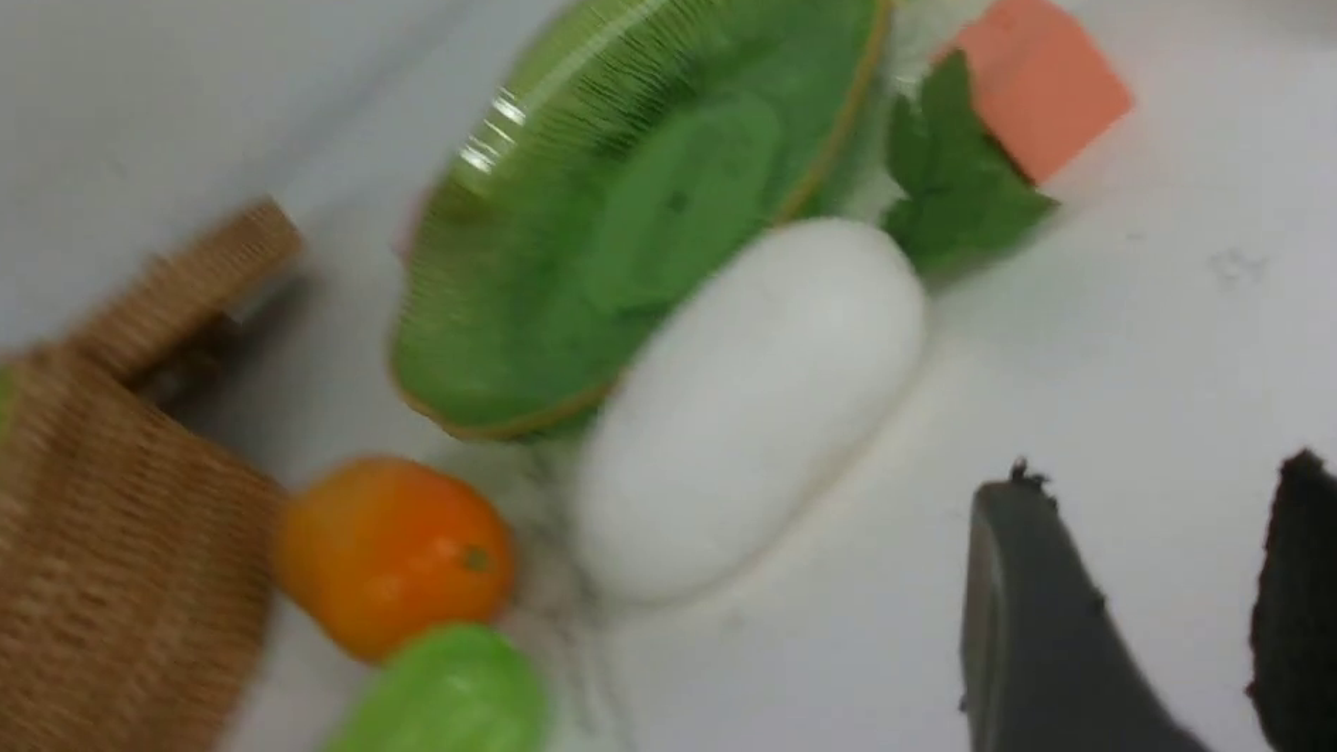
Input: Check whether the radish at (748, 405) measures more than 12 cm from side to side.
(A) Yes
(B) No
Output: (B)
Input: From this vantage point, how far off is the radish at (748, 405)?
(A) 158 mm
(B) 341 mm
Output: (B)
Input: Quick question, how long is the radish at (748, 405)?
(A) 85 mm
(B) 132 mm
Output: (B)
